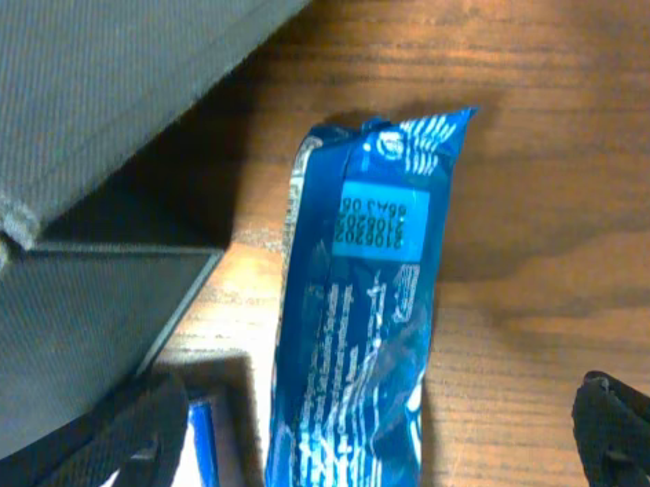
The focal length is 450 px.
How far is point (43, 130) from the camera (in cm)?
7.6
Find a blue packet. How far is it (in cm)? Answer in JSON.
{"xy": [371, 183], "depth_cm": 10.4}
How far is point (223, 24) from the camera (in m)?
0.091
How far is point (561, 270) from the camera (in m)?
0.144
